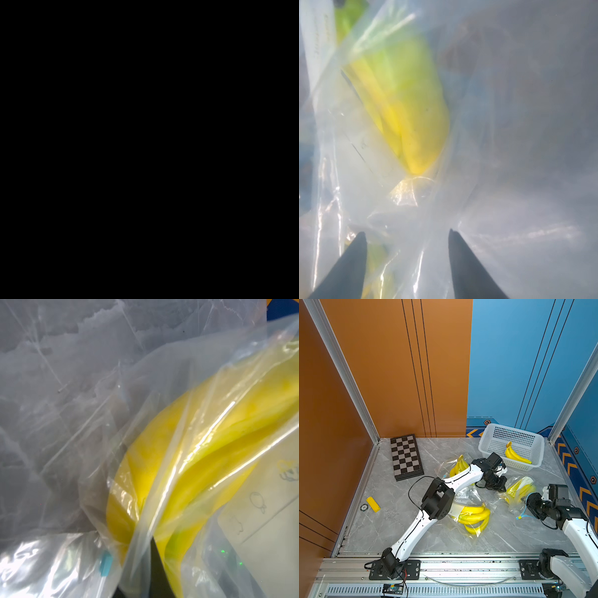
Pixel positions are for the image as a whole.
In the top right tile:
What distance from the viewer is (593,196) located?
138mm

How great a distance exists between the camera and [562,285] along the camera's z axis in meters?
0.155

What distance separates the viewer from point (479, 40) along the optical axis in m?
0.146

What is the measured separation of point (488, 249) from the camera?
0.174m

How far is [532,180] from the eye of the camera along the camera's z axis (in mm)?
150

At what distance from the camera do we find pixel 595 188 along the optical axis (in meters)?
0.137

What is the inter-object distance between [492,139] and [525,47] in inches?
2.60

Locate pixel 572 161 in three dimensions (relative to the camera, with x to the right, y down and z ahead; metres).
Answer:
(0.082, 0.008, 0.138)

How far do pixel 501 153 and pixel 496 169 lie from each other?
1.4cm

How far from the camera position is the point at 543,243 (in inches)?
6.09

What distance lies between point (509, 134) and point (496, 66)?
5.2 cm

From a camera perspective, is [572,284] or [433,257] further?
[433,257]

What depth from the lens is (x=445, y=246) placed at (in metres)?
0.194

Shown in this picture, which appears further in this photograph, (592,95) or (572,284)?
(572,284)

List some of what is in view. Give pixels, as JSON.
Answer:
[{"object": "banana", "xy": [407, 116]}]

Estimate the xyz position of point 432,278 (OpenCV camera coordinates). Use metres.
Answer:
(-0.021, 0.147, 0.209)

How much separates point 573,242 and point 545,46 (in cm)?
13.1

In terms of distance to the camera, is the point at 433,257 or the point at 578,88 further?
the point at 433,257
